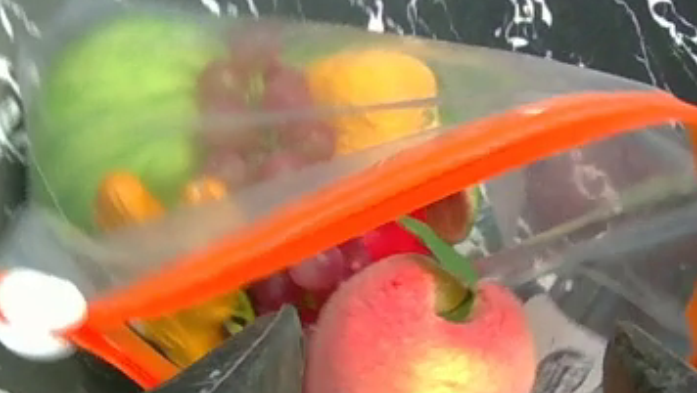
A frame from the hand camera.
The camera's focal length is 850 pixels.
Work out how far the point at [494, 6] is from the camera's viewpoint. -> About 509mm.
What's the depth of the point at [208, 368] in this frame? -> About 118mm.
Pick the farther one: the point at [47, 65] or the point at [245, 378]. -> The point at [47, 65].
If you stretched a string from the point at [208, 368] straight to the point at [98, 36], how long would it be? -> About 288mm.
